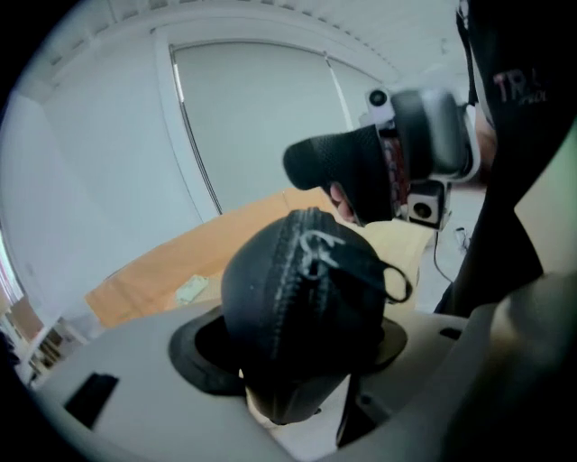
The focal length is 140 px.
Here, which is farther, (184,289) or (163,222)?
(163,222)

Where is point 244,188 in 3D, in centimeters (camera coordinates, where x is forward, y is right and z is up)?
(91.0, -30.7, 28.9)

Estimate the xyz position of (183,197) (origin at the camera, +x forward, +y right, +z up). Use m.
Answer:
(0.613, -0.563, 0.172)

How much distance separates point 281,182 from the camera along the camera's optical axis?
1.042 m

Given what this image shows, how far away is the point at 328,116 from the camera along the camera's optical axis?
115.2cm

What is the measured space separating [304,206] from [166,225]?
85.6cm

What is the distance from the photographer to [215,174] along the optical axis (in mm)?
797

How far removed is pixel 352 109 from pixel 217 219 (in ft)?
6.609

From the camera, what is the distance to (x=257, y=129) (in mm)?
863

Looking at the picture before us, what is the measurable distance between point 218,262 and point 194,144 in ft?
2.481

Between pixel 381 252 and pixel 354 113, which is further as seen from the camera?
pixel 354 113

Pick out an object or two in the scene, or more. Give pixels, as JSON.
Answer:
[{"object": "zipper", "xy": [290, 272]}, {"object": "black glasses case", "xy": [301, 301]}]

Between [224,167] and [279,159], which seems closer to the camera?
[224,167]

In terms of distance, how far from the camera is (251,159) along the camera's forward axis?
2.932 feet

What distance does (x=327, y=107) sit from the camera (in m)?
1.125

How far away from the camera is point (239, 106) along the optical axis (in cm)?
75.7

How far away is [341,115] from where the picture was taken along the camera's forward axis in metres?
1.234

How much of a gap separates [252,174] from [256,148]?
20.0cm
